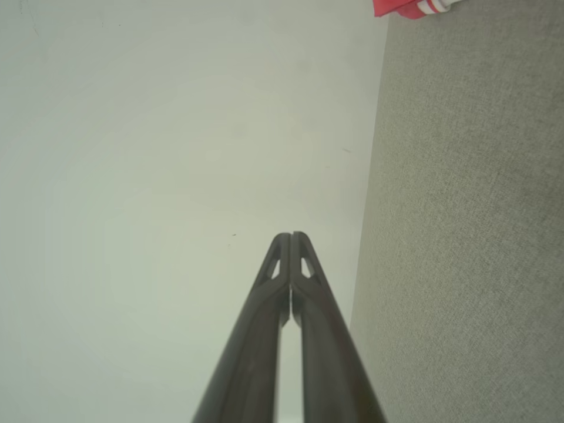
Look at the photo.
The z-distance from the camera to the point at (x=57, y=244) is 489 millimeters.
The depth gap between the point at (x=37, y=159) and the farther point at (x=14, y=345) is 102 millimeters.
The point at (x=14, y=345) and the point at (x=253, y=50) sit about 694 millimeters from each other.
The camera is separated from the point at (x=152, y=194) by 489 millimeters.
